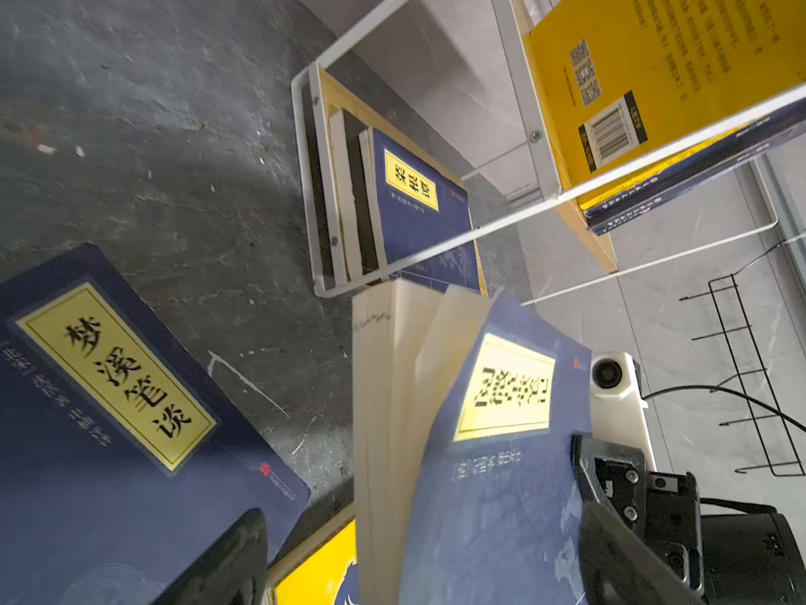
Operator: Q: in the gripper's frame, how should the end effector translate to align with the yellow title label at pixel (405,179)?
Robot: 0.6 inches left and 1.1 inches up
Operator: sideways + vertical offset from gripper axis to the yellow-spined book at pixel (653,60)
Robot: 5.8 inches right and 4.4 inches up
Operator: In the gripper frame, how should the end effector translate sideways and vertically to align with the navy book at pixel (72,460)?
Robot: 6.0 inches left and 1.6 inches down
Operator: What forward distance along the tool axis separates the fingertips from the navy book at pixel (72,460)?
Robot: 2.5 inches
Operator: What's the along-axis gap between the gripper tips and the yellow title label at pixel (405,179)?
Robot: 12.8 inches
